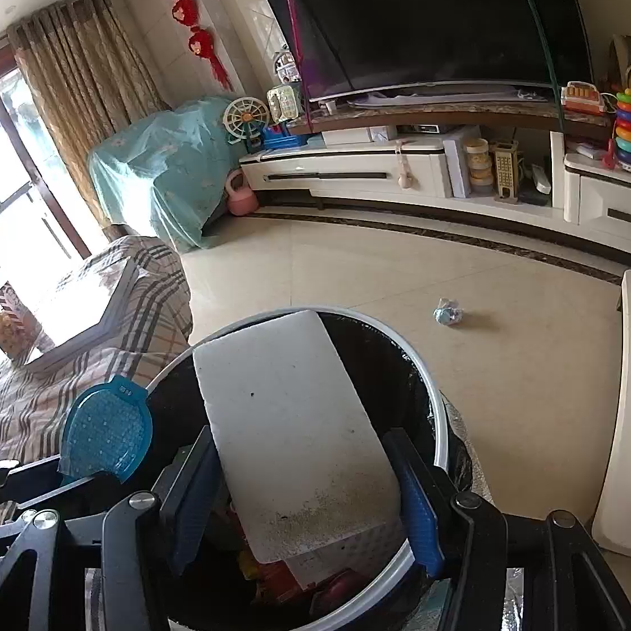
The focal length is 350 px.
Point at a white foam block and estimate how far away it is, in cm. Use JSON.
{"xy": [309, 474], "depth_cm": 9.4}
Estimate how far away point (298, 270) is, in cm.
127.0
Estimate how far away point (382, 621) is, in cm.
9.8
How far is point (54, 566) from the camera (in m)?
0.047
